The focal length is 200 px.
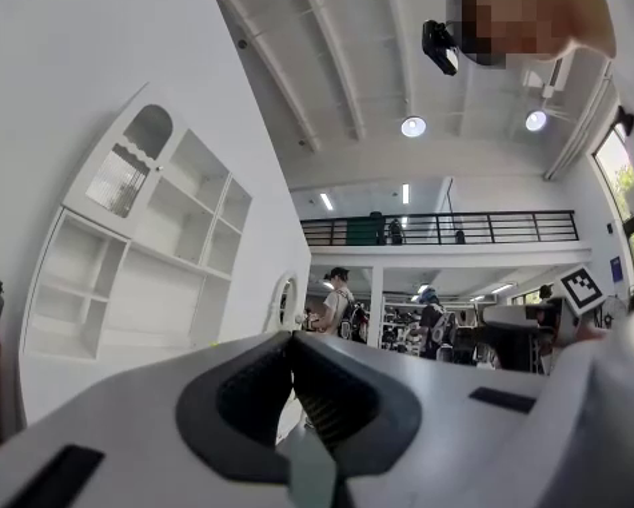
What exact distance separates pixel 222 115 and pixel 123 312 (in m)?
1.572

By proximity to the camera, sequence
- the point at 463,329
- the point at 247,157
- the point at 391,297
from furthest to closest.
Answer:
1. the point at 391,297
2. the point at 463,329
3. the point at 247,157

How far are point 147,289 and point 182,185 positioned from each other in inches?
26.59

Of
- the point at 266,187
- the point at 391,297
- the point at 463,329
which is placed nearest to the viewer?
the point at 266,187

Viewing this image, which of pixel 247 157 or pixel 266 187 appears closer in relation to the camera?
pixel 247 157

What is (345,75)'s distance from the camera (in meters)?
3.839

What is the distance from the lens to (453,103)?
407.1cm

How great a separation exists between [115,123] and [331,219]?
5187 millimetres

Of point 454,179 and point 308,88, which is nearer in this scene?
point 308,88

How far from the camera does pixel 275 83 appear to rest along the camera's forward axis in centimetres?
399.1

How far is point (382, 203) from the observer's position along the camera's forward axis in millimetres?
6527

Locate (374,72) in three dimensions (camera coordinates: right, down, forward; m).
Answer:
(1.556, -4.314, 3.782)

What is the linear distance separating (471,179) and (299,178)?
16.966 feet

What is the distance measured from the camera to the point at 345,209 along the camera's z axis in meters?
6.885

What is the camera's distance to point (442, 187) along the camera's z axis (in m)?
5.668

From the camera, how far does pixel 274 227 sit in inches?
86.03

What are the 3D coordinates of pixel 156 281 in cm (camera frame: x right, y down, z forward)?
(-92.3, 18.1, 95.7)

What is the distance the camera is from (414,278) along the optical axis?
536.8 cm

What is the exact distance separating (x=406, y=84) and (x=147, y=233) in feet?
19.472

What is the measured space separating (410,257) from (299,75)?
202.19 inches

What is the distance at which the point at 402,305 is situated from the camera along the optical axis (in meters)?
4.404

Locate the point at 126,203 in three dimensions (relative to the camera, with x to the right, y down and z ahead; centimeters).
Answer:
(-73.8, -18.3, 56.2)
